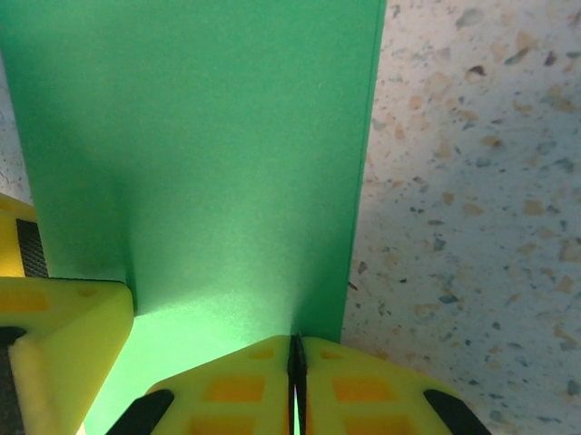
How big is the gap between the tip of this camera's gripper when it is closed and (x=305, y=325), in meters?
0.010

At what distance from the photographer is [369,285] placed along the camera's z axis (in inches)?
3.08

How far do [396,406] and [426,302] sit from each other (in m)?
0.023

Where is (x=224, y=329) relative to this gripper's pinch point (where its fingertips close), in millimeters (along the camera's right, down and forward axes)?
(-20, -4, 7)

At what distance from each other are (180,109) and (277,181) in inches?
1.16

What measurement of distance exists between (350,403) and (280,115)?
0.056 m

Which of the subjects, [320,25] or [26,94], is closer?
[320,25]

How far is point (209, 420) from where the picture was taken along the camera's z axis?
57 mm

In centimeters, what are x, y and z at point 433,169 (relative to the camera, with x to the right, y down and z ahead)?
(2.6, -1.0, 6.5)

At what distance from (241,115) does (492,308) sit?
2.53 inches

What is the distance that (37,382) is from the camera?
65 millimetres

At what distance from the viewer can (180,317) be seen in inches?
4.17

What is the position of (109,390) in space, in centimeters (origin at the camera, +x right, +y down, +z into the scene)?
(-6.7, 6.2, 12.9)

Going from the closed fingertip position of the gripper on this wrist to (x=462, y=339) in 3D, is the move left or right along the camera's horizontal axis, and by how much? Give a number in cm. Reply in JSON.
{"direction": "right", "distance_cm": 3.4}

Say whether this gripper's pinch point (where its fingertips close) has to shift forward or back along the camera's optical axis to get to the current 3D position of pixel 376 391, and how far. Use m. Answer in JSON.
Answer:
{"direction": "back", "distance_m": 0.026}

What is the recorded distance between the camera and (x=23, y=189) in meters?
0.134

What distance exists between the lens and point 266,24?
0.228ft

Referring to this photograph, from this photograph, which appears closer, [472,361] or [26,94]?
[472,361]

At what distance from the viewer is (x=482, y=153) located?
0.061m

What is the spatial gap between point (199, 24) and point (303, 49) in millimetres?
25

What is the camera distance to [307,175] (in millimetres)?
76

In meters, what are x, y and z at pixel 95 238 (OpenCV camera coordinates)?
(-0.061, 0.006, 0.111)

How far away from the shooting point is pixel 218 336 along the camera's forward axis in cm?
10.3

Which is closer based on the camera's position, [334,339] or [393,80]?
[393,80]

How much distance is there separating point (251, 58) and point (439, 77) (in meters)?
0.037
